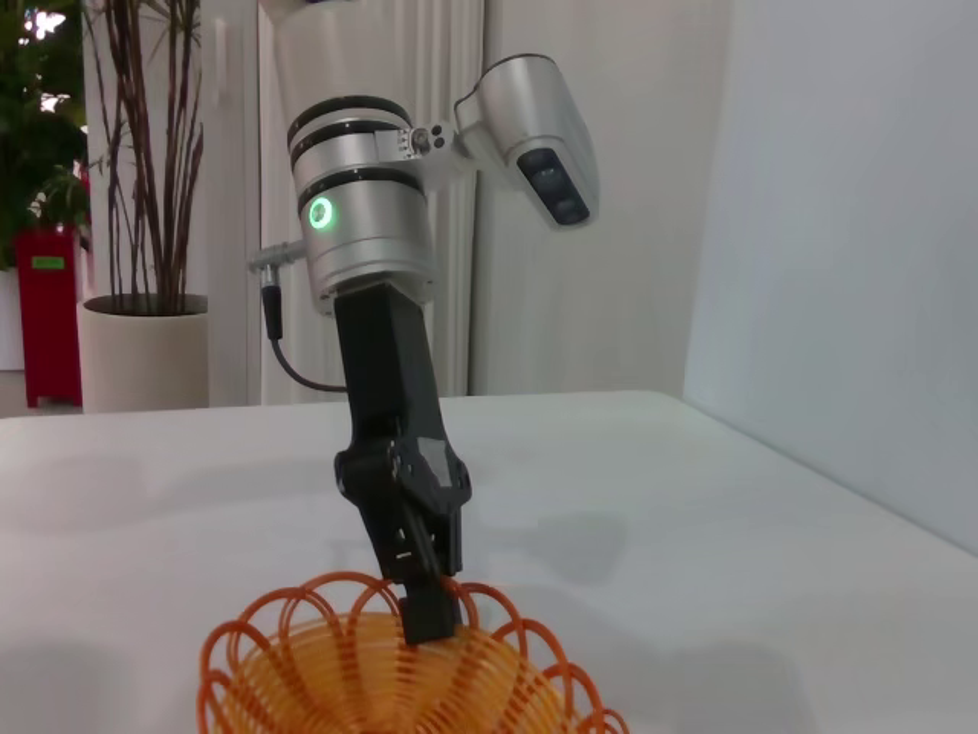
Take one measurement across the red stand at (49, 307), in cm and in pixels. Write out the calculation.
Actual span ≈ 49.4 cm
Edges: (44, 231), (56, 397)
Apparent span = √((56 - 44)² + (397 - 231)²) = 166 px
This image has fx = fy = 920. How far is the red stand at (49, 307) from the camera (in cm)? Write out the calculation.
Distance from the camera = focal length · actual span / apparent span = 920 · 49.4 / 166 = 273.8 cm
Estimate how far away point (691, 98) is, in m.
1.00
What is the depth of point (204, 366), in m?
1.96
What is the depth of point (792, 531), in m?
0.58
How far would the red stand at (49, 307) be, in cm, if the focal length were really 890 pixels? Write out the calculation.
Distance from the camera = focal length · actual span / apparent span = 890 · 49.4 / 166 = 264.9 cm
